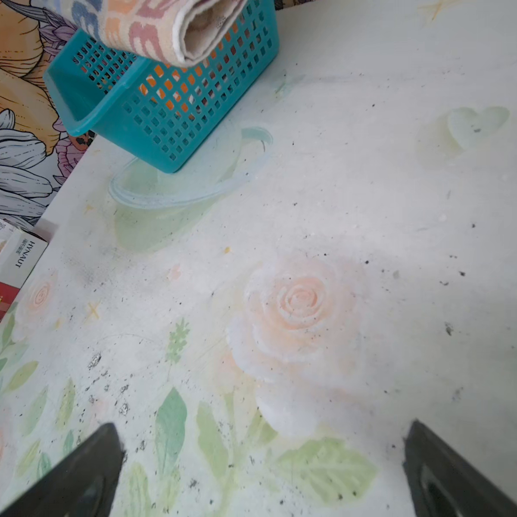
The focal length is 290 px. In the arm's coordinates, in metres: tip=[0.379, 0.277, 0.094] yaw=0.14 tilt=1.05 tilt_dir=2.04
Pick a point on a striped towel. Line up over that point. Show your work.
Striped towel: pixel (173, 31)
Spot straight below the gripper: (332, 440)
Gap right in the image ≈ -0.045 m
Gap up in the image ≈ 0.225 m
Image right, in the arm's axes = (cos(yaw), sin(yaw)) = (cos(0.14), sin(0.14)) = (0.990, 0.140)
Image up, in the arm's axes = (-sin(yaw), cos(yaw)) = (-0.140, 0.990)
Move = gap right × image right + gap up × image up = -0.045 × (0.990, 0.140) + 0.225 × (-0.140, 0.990) = (-0.076, 0.216) m
Target = tip + move = (0.379, 0.277) + (-0.076, 0.216) = (0.303, 0.493) m
Length of the move = √((-0.076)² + 0.216²) = 0.229 m
Lined up already (within 0.02 m)? 0.229 ≥ 0.02, so no
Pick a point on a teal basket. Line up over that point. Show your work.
Teal basket: pixel (156, 106)
Spot straight below the gripper: (332, 440)
Gap right in the image ≈ -0.119 m
Gap up in the image ≈ 0.267 m
Image right, in the arm's axes = (cos(yaw), sin(yaw)) = (cos(0.14), sin(0.14)) = (0.990, 0.140)
Image up, in the arm's axes = (-sin(yaw), cos(yaw)) = (-0.140, 0.990)
Move = gap right × image right + gap up × image up = -0.119 × (0.990, 0.140) + 0.267 × (-0.140, 0.990) = (-0.155, 0.248) m
Target = tip + move = (0.379, 0.277) + (-0.155, 0.248) = (0.224, 0.525) m
Length of the move = √((-0.155)² + 0.248²) = 0.292 m
Lined up already (within 0.02 m)? 0.292 ≥ 0.02, so no
